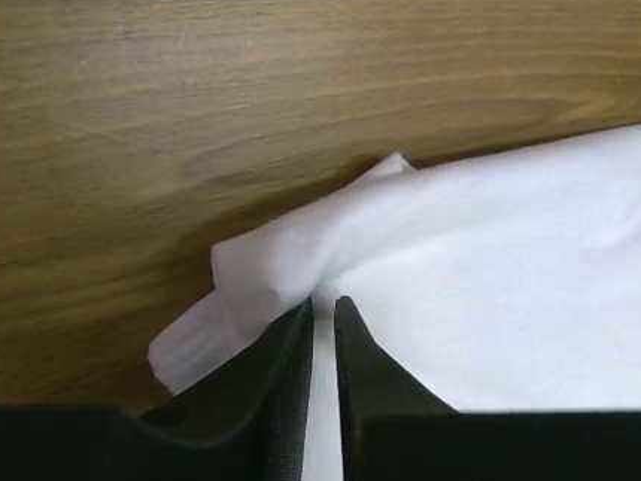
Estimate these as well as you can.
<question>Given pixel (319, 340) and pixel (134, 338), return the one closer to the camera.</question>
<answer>Pixel (319, 340)</answer>
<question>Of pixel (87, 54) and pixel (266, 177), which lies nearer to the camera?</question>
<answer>Pixel (87, 54)</answer>
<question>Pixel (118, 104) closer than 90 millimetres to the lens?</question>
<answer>No</answer>
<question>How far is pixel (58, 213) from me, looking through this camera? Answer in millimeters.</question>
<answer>~121 millimetres</answer>
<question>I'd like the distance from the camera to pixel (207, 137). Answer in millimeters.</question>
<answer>~136 millimetres</answer>
